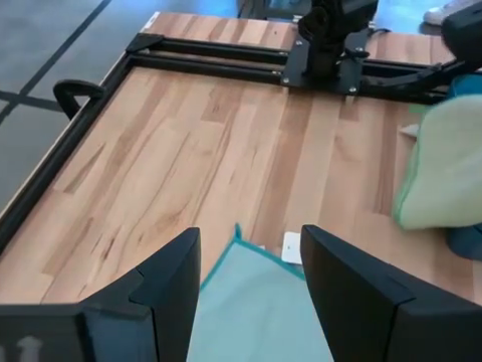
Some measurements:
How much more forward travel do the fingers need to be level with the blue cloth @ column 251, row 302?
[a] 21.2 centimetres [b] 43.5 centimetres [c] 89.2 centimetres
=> [a] 21.2 centimetres
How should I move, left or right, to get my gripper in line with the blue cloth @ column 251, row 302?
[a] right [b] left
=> [a] right
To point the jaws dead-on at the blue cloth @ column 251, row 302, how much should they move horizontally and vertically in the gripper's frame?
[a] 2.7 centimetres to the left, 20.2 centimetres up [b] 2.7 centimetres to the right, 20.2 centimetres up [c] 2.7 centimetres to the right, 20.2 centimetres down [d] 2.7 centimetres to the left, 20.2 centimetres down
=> [c] 2.7 centimetres to the right, 20.2 centimetres down
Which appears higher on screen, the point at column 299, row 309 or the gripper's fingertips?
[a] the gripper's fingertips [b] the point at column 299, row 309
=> [a] the gripper's fingertips
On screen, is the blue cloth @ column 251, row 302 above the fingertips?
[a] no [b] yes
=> [a] no
